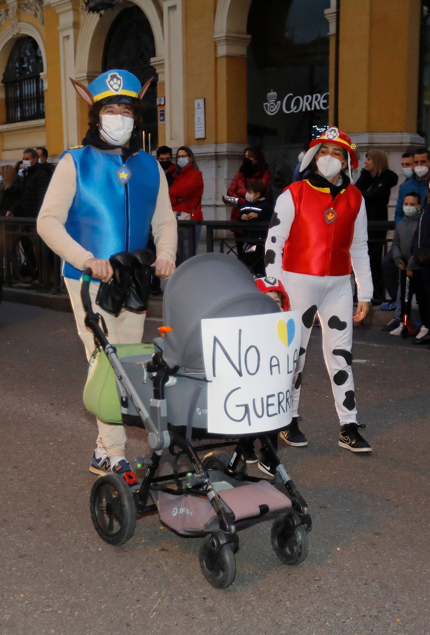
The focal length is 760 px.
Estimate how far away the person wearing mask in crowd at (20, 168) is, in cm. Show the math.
Endpoints: (18, 160), (22, 178)
Actual size ≈ 33.3 cm
Size in pixels = √((22 − 18)² + (178 − 160)²) = 18 px
Depth = focal length × actual size / size in pixels = 760 × 33.3 / 18 = 1406.0 cm
